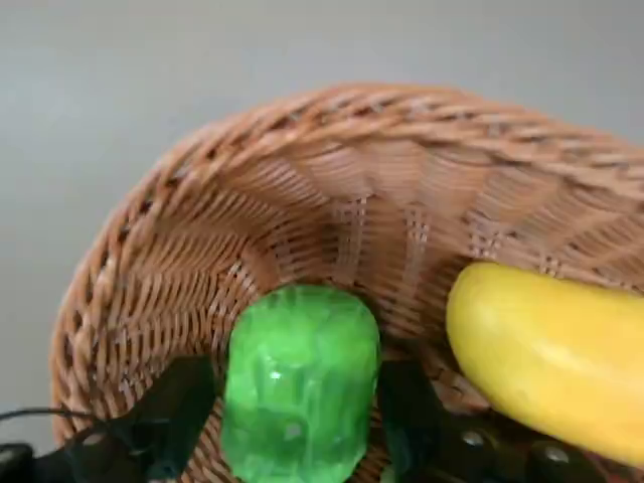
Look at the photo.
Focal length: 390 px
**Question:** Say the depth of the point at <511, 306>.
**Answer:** The depth of the point at <511, 306> is 14.1 centimetres.

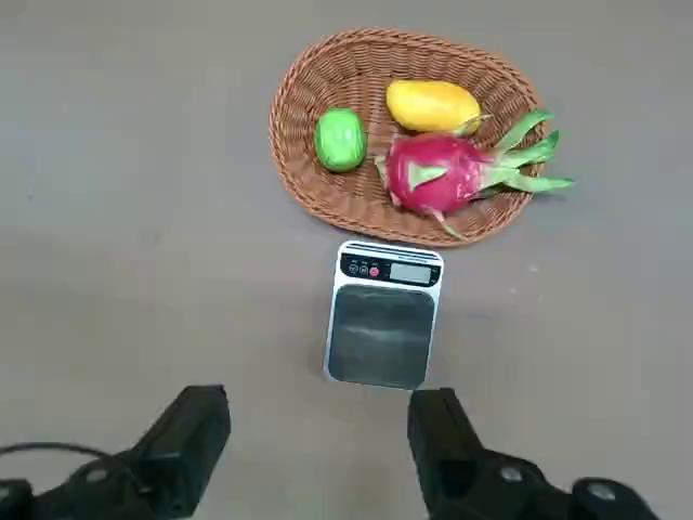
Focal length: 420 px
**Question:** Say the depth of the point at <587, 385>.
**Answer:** The depth of the point at <587, 385> is 61.2 centimetres.

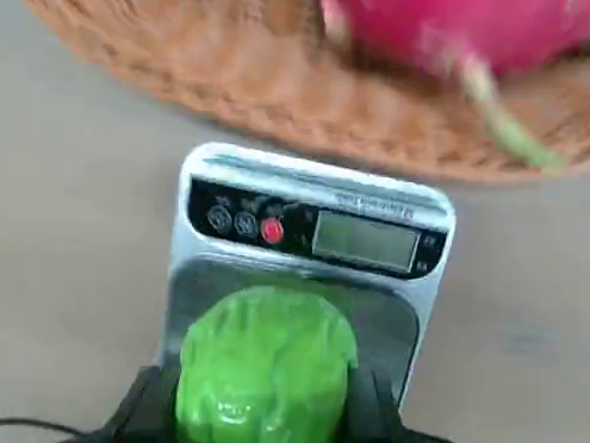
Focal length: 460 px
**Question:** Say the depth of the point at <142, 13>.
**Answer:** The depth of the point at <142, 13> is 21.9 centimetres.

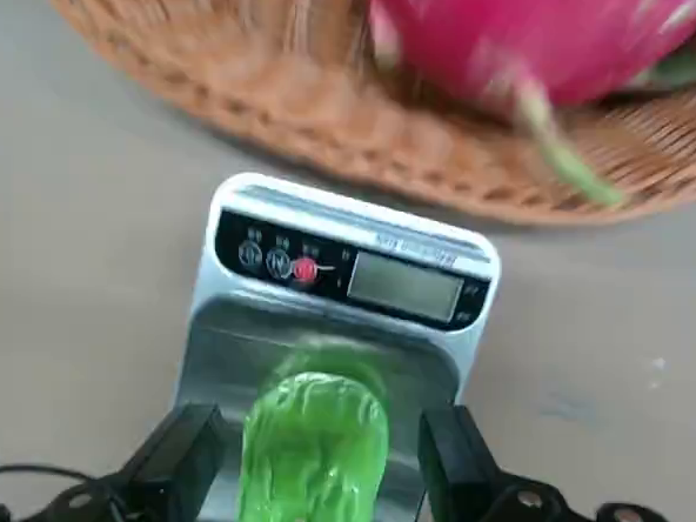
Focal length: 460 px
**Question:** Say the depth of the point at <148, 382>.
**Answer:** The depth of the point at <148, 382> is 26.3 centimetres.

